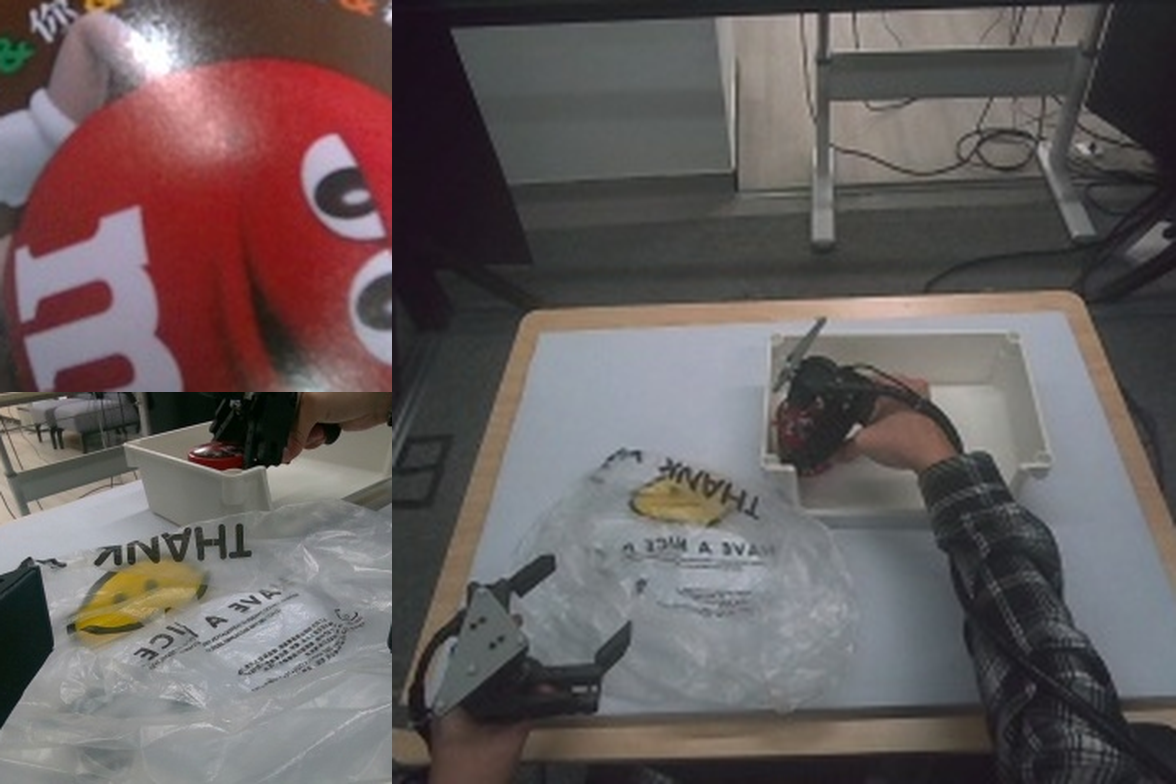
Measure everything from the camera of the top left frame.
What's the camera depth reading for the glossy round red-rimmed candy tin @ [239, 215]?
About 50 mm from the camera.

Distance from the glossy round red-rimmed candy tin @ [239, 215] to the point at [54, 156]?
About 15 mm apart.

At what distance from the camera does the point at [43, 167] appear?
Close to 48 mm.

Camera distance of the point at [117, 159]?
49 mm.

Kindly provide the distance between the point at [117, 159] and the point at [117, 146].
~1 mm

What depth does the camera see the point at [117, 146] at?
Approximately 49 mm.

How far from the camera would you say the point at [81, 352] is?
The depth is 48 mm.

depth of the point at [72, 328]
48 mm from the camera.

